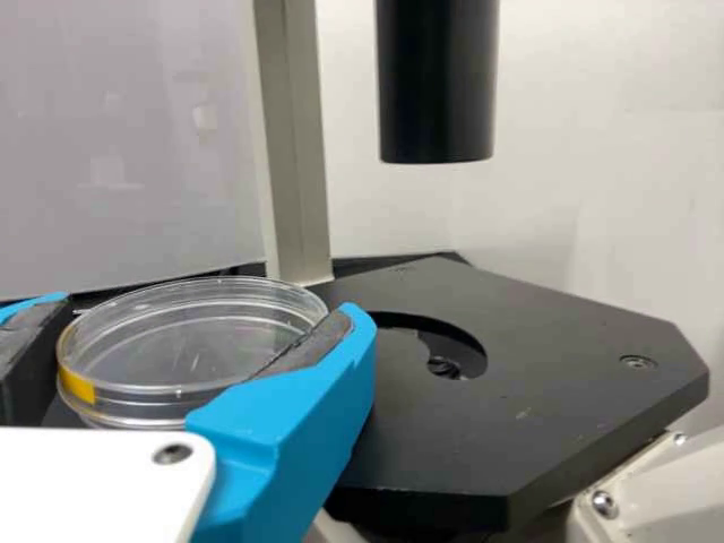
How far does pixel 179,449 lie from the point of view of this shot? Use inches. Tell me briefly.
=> 2.6 in.
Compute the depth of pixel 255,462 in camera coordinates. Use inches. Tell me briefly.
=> Somewhere near 2.7 in.
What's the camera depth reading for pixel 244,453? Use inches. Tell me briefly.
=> Roughly 2.8 in.
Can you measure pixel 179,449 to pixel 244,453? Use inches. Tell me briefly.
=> Approximately 0.3 in.
